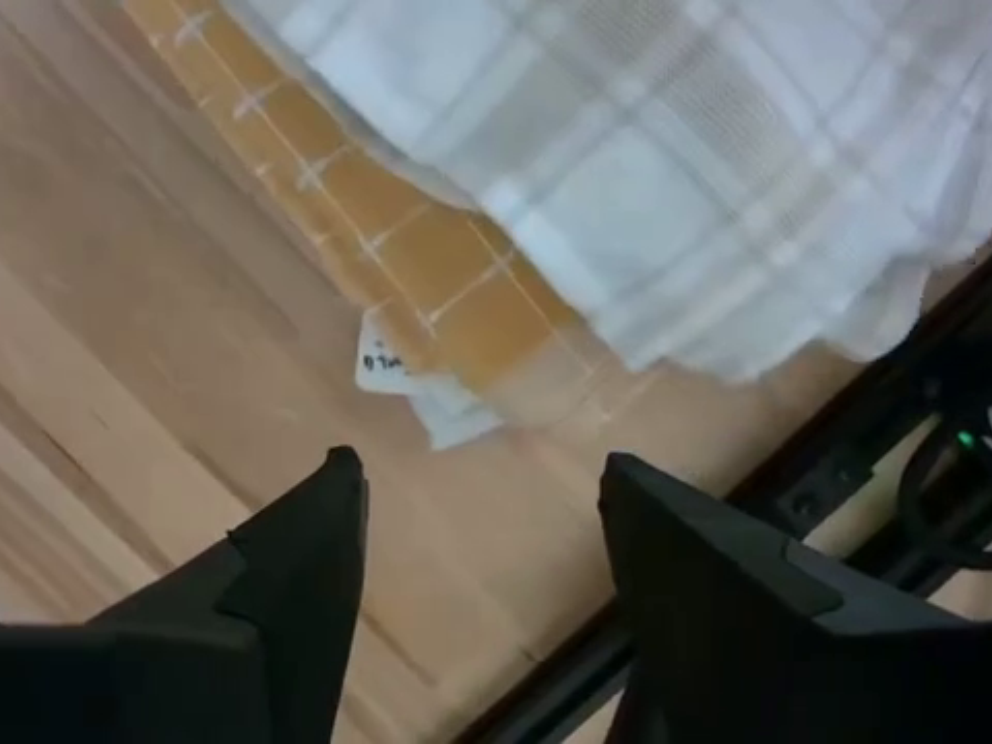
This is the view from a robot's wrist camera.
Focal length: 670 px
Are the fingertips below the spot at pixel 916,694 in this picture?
No.

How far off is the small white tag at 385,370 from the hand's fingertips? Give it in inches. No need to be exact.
Estimated at 6 inches.

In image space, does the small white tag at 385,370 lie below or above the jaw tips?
The small white tag at 385,370 appears above the jaw tips in the picture.

